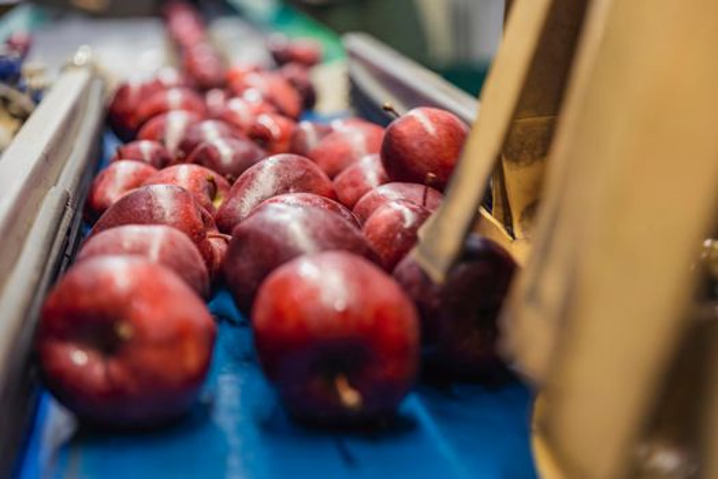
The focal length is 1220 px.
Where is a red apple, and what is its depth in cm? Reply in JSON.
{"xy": [125, 342], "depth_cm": 51.5}
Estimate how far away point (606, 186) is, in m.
0.464
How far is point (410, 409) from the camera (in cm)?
54.8
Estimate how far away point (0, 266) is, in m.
0.558
